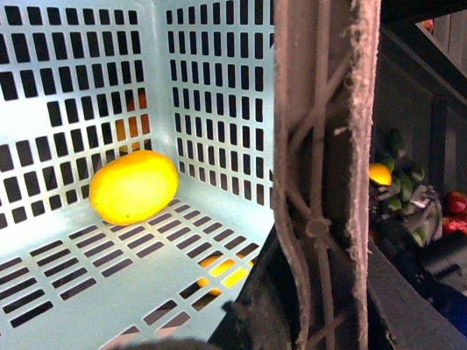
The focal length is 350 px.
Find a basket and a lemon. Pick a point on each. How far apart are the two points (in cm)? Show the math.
Basket: at (215, 61), depth ≈ 29.8 cm
Lemon: at (133, 185), depth ≈ 30.4 cm
Difference across the image ≈ 12.8 cm
Depth difference = 30.4 − 29.8 = 0.6 cm
Distance = √(difference across the image² + depth difference²) = √(12.8² + 0.6²) = 12.8 cm
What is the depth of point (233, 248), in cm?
29.8
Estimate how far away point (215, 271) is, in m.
0.273
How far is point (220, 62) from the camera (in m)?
0.295
